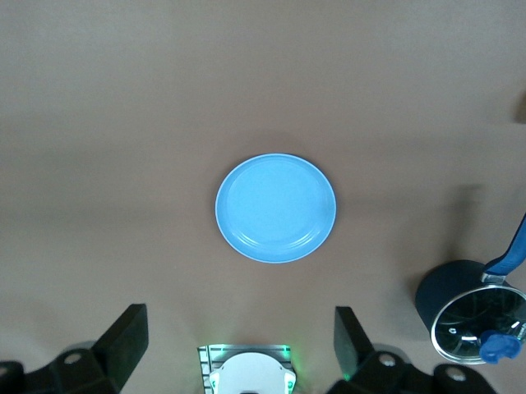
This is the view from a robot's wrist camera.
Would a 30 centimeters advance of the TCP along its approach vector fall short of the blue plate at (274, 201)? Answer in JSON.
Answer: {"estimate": true}
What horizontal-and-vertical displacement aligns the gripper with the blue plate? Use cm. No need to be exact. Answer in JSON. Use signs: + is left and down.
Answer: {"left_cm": -3, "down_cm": -1}
